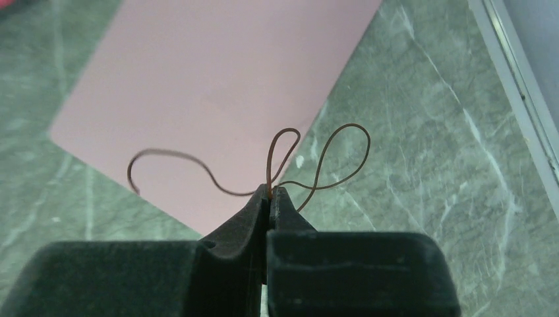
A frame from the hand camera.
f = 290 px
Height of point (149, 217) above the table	0 cm
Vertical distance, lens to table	26 cm
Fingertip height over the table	11 cm
